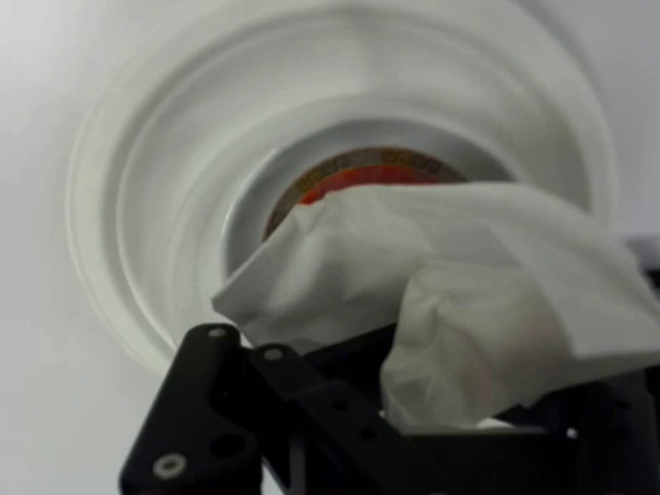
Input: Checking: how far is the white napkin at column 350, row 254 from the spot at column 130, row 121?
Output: 6.9cm
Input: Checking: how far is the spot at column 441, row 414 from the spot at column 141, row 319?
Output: 10.2cm
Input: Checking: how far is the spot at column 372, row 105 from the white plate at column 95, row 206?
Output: 8.5cm
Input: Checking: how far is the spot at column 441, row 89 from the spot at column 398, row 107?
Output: 1.2cm
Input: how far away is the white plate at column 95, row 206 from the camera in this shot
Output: 14.6cm
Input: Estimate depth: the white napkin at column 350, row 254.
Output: 14.2cm
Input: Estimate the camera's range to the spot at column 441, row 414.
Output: 11.5cm
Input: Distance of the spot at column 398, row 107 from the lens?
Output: 13.6cm
